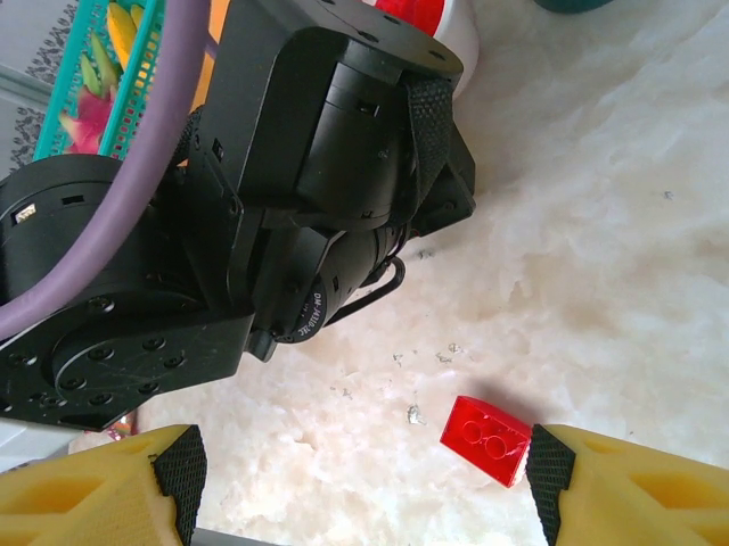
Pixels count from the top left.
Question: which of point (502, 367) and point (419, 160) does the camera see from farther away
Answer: Between point (419, 160) and point (502, 367), the one that lies farther from the camera is point (502, 367).

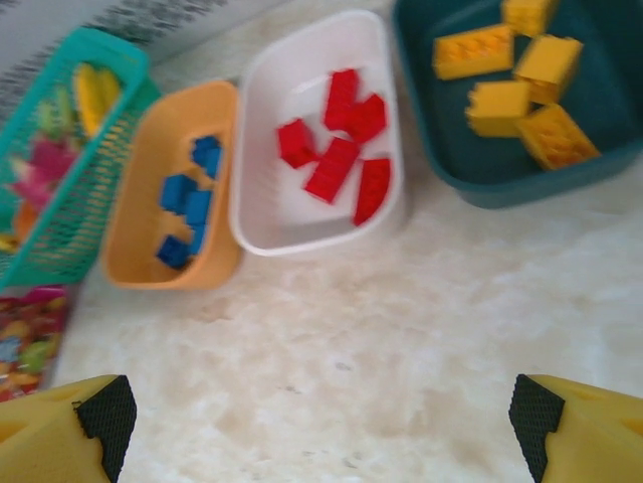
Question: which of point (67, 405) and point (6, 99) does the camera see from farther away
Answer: Between point (6, 99) and point (67, 405), the one that lies farther from the camera is point (6, 99).

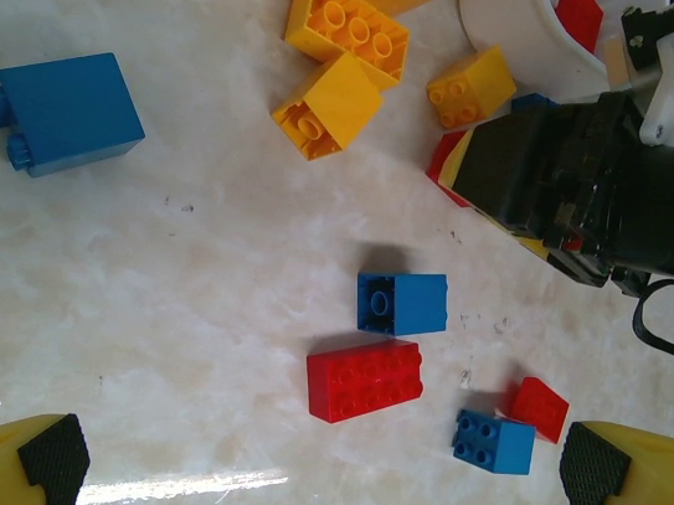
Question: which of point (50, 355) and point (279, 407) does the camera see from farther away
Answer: Between point (279, 407) and point (50, 355), the one that lies farther from the camera is point (279, 407).

